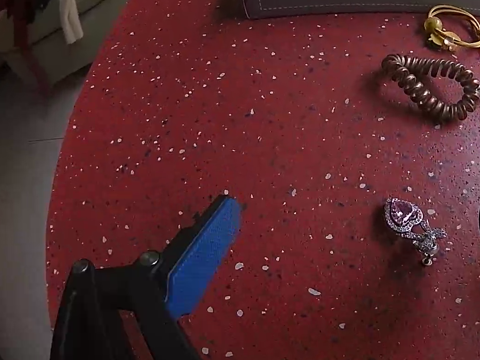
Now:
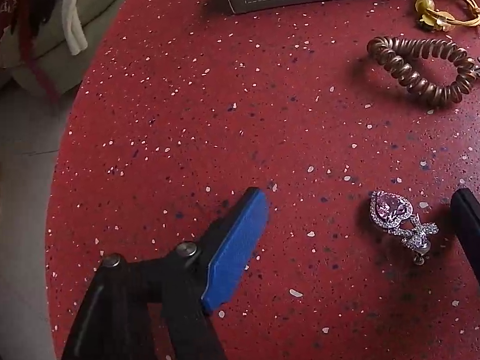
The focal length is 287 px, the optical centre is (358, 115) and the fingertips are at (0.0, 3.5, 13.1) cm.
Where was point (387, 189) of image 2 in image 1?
[400, 196]
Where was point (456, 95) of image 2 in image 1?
[462, 113]
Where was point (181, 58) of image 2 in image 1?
[194, 60]
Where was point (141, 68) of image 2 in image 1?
[151, 66]
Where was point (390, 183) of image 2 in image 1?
[401, 191]
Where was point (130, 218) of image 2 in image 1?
[141, 217]
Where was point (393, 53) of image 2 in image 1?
[407, 71]
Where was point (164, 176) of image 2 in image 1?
[179, 177]
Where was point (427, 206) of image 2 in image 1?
[434, 213]
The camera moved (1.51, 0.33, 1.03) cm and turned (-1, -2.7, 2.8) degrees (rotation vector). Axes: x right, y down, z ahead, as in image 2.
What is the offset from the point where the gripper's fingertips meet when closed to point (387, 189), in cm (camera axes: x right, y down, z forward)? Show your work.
Match in image 1: (400, 196)
Lens distortion: small
Without the rotation = (400, 196) rotated by (1, 2.7, -2.8) degrees = (417, 189)
Shift in x = 417 − 387 = 30 px
Pixels from centre = 417 − 358 = 59 px
Depth = (focal length × move right − pixels from centre × move ahead) ÷ shift = (287 × 1.51 − 59 × 1.03) ÷ 30 = (433.37 − 60.77) ÷ 30 = 372.6 ÷ 30 = 12.4 cm
Right of the camera = (x − centre x) × depth ÷ focal length = (387 − 358) × 12.4 ÷ 287 = 1.3 cm
Down from the camera = (y − centre y) × depth ÷ focal length = (189 − 115) × 12.4 ÷ 287 = 3.2 cm
Offset = (right, down, depth) − fingertips = (1.3, 3.2, 12.4) − (0.0, 3.5, 13.1) = (1.3, -0.3, -0.7) cm
Between the fingers? yes
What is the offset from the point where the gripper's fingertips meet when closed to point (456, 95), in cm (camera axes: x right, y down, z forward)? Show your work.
Match in image 1: (462, 113)
Lens distortion: small
Without the rotation = (462, 113) rotated by (1, 2.7, -2.8) degrees = (477, 102)
Shift in x = 477 − 456 = 21 px
Pixels from centre = 477 − 358 = 119 px
Depth = (focal length × move right − pixels from centre × move ahead) ÷ shift = (287 × 1.51 − 119 × 1.03) ÷ 21 = (433.37 − 122.57) ÷ 21 = 310.8 ÷ 21 = 14.8 cm
Right of the camera ≈ 5.3 cm
Down from the camera ≈ -1.0 cm
Offset = (right, down, depth) − fingertips = (5.3, -1.0, 14.8) − (0.0, 3.5, 13.1) = (5.3, -4.5, 1.7) cm
Between the fingers? no
